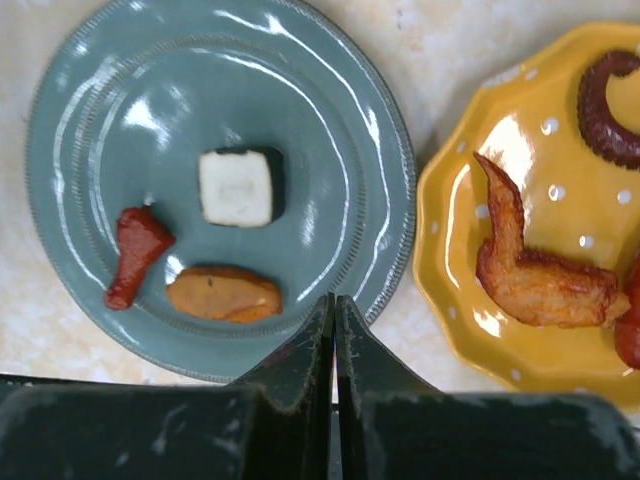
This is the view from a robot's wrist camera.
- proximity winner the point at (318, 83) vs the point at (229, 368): The point at (318, 83).
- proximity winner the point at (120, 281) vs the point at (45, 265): The point at (120, 281).
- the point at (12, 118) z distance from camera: 27.2 centimeters.
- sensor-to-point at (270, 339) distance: 25.6 centimeters.
